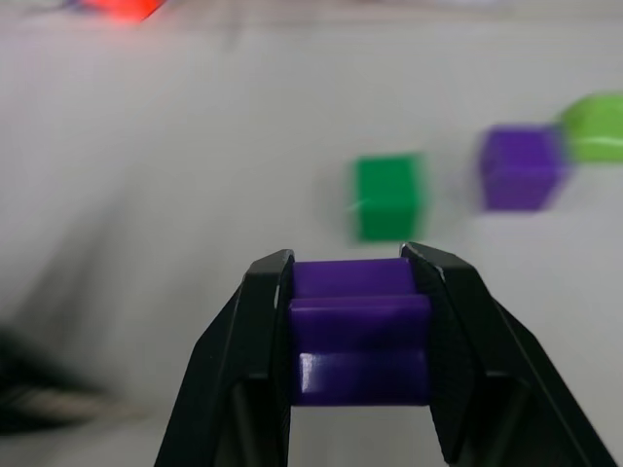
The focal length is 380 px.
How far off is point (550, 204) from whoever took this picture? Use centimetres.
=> About 18 centimeters from the camera.
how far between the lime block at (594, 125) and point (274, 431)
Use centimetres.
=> approx 20 centimeters
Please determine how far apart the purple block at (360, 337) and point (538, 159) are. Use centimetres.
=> Estimated: 13 centimeters.
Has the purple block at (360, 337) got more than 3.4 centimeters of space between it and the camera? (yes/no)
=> yes
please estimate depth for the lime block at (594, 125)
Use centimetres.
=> Close to 18 centimeters.
